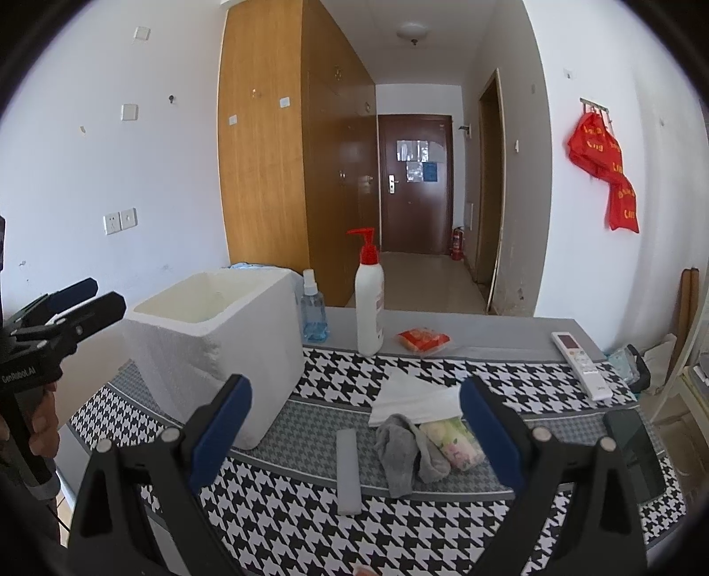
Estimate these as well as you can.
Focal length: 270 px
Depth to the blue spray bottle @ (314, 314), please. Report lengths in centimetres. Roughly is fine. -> 47
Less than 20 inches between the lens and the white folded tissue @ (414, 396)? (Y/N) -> Y.
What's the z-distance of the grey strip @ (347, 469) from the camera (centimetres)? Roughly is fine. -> 24
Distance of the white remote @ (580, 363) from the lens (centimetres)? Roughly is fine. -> 32
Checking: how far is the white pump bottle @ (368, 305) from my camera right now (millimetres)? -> 400
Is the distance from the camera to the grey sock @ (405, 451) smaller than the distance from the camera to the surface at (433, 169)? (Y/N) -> Y.
